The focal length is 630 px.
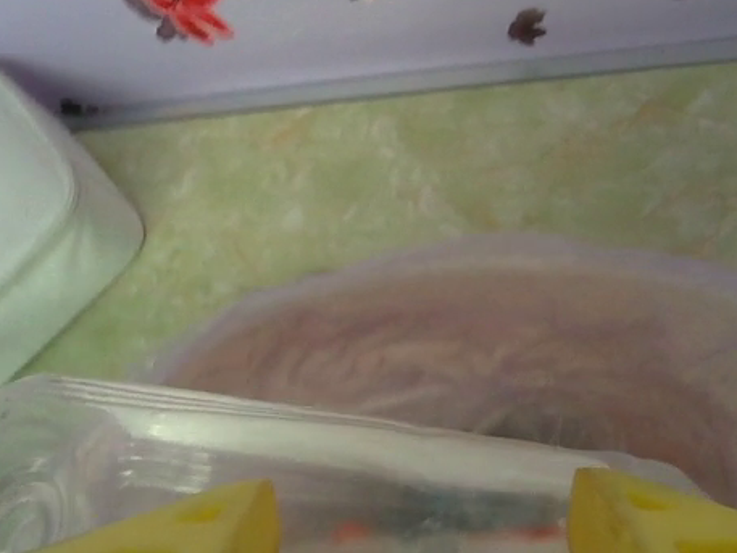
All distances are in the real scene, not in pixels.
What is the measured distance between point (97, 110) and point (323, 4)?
30.0 centimetres

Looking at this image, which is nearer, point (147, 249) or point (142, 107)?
point (147, 249)

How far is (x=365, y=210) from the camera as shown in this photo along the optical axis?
20.37 inches

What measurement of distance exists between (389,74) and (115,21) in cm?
24.6

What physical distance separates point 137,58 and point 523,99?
14.29 inches

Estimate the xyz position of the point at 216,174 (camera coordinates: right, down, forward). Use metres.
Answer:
(-0.137, -0.093, 0.579)

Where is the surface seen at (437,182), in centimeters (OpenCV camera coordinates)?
(5.7, -7.6, 50.6)

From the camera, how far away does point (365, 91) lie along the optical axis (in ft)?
1.879

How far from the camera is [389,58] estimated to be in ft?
1.850

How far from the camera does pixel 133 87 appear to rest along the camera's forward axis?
644 millimetres

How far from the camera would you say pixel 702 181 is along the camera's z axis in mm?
440

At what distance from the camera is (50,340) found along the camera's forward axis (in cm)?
55.9

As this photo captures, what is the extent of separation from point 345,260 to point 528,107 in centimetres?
19.6

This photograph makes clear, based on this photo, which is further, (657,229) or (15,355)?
(15,355)

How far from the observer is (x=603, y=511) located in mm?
76

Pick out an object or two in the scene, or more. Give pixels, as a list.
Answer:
- clear bottle (216, 437)

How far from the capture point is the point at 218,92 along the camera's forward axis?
62.9 centimetres

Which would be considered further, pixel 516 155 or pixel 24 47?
pixel 24 47
